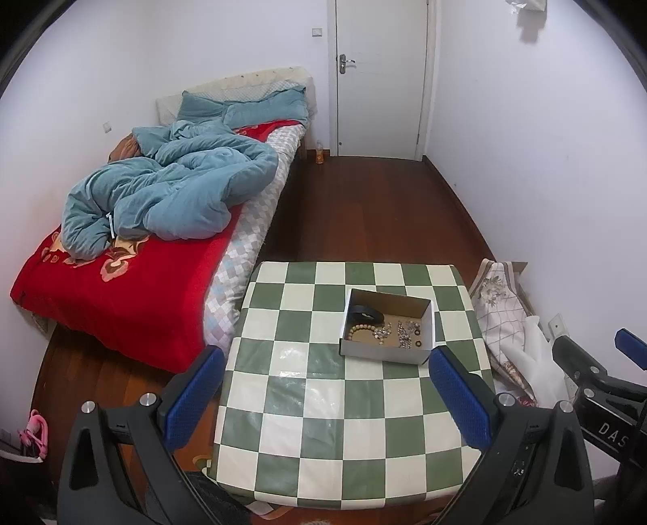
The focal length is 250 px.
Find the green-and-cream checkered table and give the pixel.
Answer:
(307, 412)

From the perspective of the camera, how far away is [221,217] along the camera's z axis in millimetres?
649

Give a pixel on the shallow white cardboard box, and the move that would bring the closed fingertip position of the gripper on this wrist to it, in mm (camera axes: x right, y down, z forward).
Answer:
[386,333], offset (132, 94, 384)

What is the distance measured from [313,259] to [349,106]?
5.185 feet

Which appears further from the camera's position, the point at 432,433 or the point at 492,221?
the point at 492,221

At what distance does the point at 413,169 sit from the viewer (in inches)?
82.56

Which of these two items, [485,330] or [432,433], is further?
[485,330]

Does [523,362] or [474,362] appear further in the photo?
[523,362]

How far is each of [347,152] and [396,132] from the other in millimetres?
528

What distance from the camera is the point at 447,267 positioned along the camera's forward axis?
2.113 ft

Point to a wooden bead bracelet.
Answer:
(361, 332)

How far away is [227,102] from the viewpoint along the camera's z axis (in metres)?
1.730

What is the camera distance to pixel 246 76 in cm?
159.0

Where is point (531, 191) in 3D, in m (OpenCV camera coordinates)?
(0.957, -0.385, 0.811)

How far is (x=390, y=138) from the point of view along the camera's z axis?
6.858ft

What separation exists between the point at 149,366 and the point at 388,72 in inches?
105.26

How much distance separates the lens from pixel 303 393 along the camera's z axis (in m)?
0.433

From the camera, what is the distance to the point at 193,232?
2.042ft

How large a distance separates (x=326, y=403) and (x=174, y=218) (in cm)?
61.1

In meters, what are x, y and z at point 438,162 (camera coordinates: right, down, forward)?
(1.005, -0.994, 1.889)
